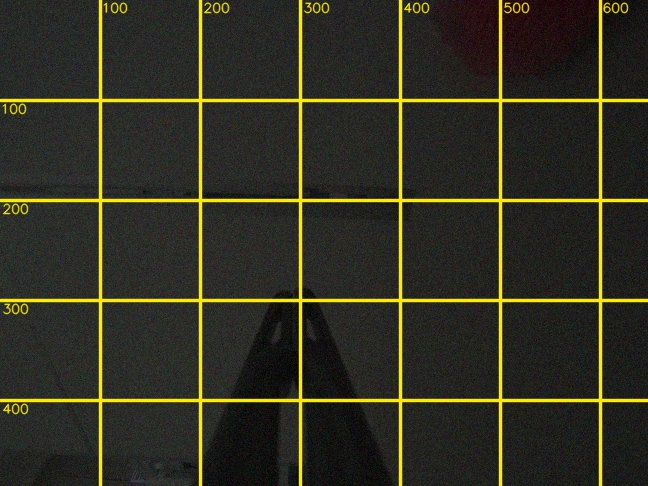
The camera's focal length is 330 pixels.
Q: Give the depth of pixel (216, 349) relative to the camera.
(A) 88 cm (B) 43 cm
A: A
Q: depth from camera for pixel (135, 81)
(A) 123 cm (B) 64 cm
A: B
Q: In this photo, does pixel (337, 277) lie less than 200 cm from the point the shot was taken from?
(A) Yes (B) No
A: A
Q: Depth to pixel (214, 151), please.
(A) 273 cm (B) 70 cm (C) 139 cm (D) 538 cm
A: B
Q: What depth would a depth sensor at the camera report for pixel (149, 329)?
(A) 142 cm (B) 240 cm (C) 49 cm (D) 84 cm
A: D
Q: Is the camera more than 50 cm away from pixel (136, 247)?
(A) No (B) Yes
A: B
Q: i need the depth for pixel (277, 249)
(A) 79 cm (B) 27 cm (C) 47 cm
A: A
